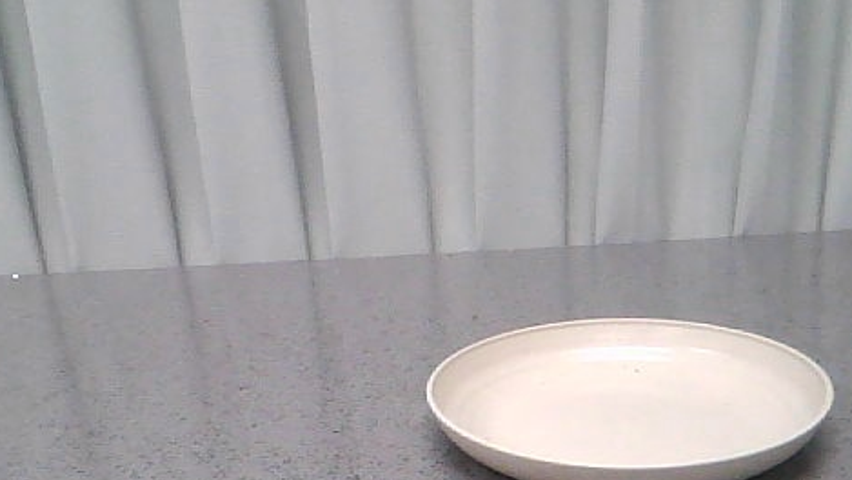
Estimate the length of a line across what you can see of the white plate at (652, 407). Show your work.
Actual size ≈ 18.7 cm
Endpoints: (431, 407), (829, 407)
Apparent size = 829 - 431 = 398 px
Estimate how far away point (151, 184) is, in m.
0.855
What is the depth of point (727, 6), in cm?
80.4
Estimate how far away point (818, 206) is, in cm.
86.8
